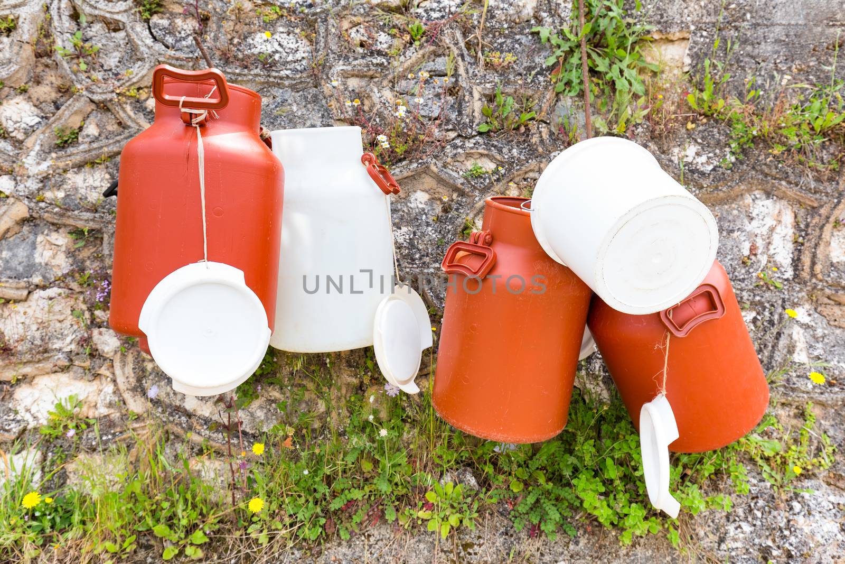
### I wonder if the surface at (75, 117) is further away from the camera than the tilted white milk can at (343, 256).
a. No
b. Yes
b

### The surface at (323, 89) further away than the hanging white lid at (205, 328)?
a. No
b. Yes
b

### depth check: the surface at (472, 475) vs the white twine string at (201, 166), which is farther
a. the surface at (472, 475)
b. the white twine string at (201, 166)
a

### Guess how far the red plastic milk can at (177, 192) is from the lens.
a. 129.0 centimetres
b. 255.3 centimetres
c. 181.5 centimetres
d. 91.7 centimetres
d

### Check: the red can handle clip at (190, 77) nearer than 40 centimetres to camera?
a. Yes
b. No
b

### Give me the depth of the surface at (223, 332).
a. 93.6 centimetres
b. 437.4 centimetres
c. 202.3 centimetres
a

